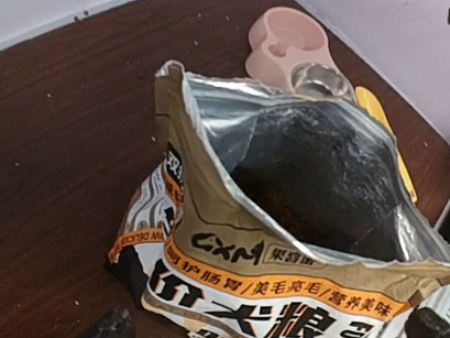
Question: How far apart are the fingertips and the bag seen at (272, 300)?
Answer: 12.5 cm.

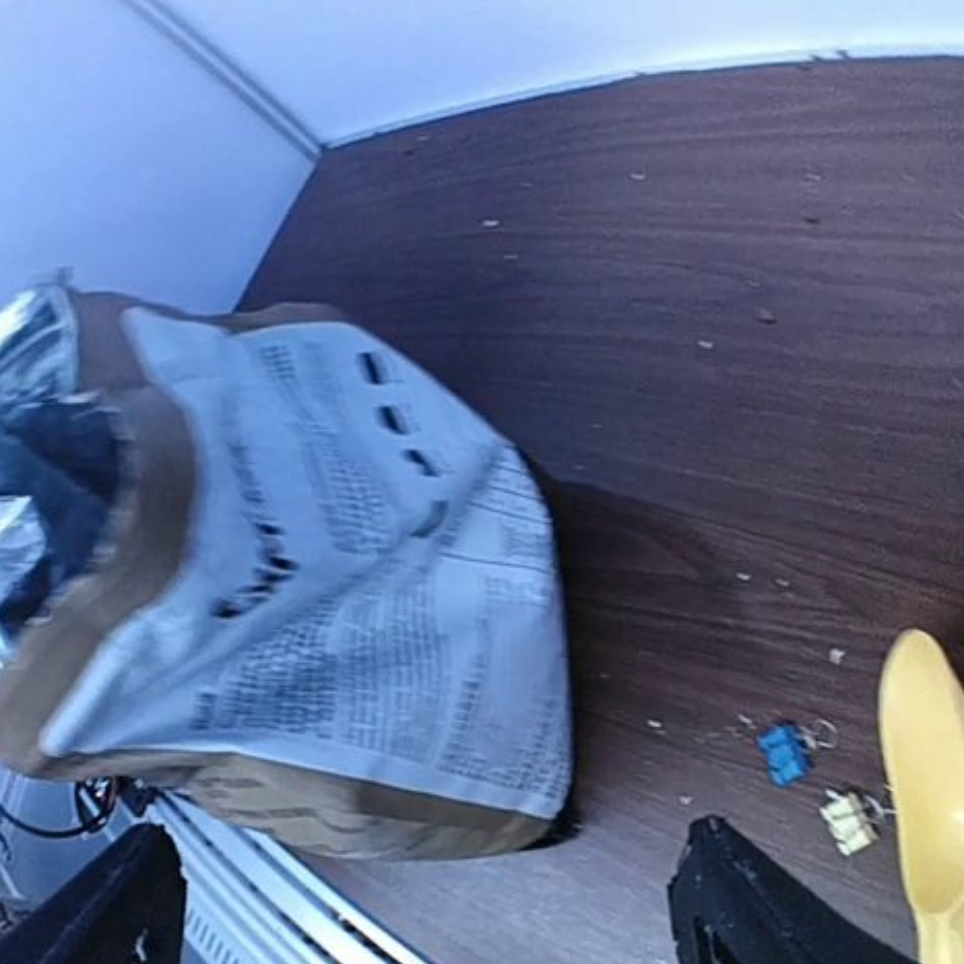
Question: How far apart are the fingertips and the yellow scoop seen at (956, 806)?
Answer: 23.6 cm.

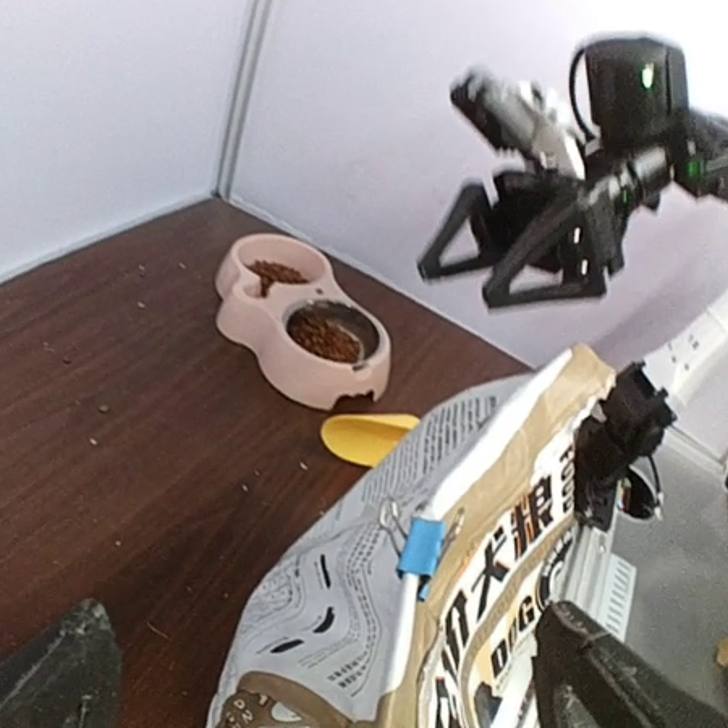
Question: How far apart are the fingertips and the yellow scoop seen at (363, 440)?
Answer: 44.1 cm.

